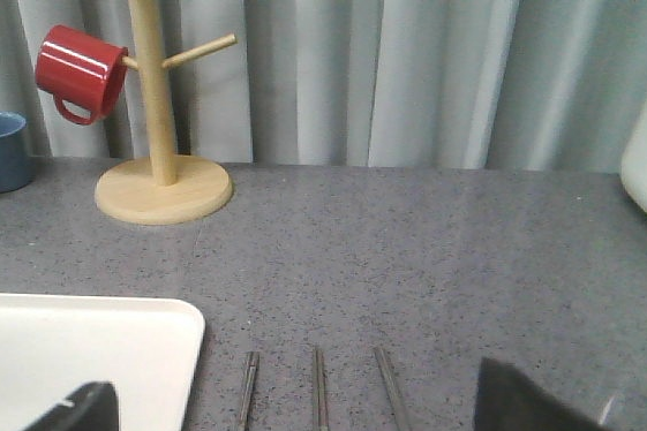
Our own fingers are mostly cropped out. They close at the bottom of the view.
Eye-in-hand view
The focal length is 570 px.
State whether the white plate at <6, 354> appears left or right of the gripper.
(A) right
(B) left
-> B
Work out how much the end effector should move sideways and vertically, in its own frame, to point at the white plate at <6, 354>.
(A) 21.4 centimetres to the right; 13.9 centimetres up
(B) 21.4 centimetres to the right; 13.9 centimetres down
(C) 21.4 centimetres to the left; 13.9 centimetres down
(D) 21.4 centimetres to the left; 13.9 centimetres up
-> C
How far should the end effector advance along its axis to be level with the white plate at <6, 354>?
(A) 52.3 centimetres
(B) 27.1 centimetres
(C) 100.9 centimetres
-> B
